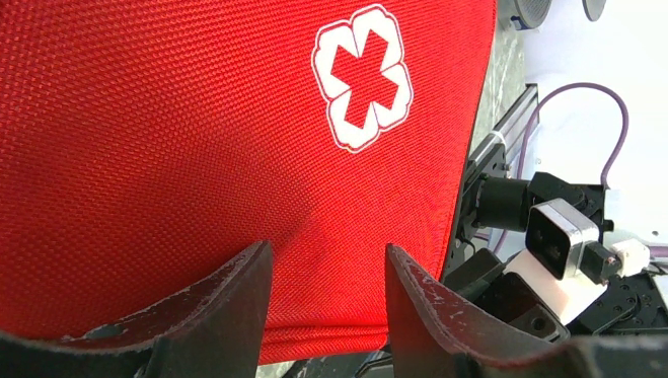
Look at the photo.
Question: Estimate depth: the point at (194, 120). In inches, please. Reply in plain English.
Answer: In camera coordinates, the point at (194, 120) has a depth of 5.0 inches.

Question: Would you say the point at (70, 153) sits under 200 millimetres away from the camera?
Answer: yes

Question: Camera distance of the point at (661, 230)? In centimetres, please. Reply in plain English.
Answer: The point at (661, 230) sits 40.1 centimetres from the camera.

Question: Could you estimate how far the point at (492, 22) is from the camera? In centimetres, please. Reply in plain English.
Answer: The point at (492, 22) has a depth from the camera of 27.2 centimetres.

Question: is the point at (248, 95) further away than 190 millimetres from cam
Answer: no

